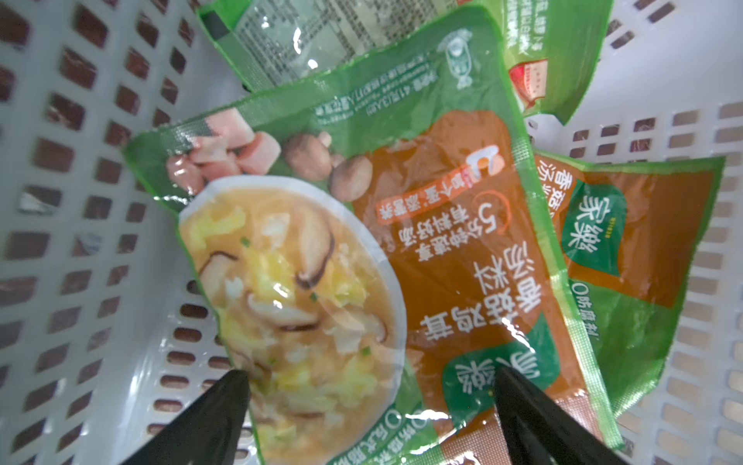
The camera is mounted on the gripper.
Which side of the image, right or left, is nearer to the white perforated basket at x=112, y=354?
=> left
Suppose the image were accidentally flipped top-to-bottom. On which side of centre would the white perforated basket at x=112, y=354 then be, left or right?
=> left
